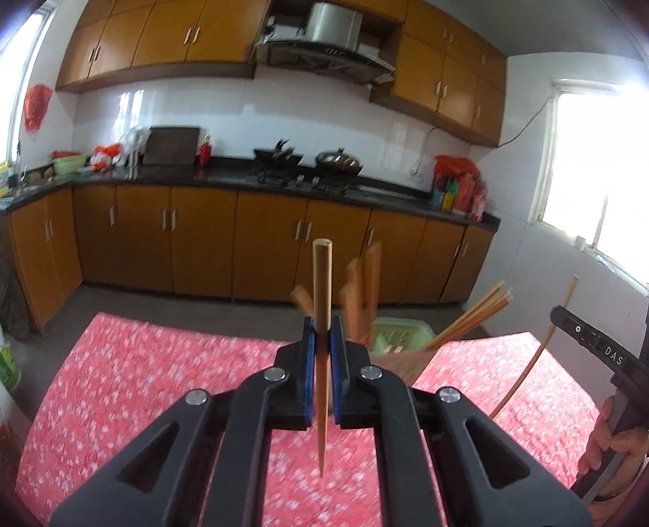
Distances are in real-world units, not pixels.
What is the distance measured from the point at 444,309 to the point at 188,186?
82.15 inches

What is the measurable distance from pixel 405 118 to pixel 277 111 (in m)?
1.029

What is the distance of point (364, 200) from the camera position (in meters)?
1.411

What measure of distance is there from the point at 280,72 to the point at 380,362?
6.336ft

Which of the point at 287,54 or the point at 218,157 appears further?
the point at 218,157

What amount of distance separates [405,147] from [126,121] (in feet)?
7.509

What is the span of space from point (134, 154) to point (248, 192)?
1.070 meters

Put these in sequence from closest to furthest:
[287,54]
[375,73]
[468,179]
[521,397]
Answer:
[521,397] < [287,54] < [375,73] < [468,179]

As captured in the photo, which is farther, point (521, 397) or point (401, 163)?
point (401, 163)

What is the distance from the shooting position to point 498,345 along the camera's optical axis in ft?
1.873

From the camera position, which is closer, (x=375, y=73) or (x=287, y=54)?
(x=287, y=54)

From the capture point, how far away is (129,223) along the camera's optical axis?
112.7 centimetres

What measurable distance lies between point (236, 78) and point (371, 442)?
2.050m

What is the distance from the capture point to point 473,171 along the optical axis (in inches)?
72.00

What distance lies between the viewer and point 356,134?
1.765 m

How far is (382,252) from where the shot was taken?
1589mm

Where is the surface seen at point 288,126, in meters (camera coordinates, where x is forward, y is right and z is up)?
(1.631, -0.259, 0.991)

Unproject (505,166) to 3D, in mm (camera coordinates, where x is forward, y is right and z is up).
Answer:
(1619, 1520, 814)

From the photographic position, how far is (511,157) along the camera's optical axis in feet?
5.051

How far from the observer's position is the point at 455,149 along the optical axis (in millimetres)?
1979

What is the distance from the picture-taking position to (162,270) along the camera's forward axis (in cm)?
130.3

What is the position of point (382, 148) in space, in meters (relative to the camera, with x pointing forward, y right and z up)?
(1.850, 0.469, 0.920)

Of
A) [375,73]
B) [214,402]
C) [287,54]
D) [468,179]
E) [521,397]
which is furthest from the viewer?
[468,179]
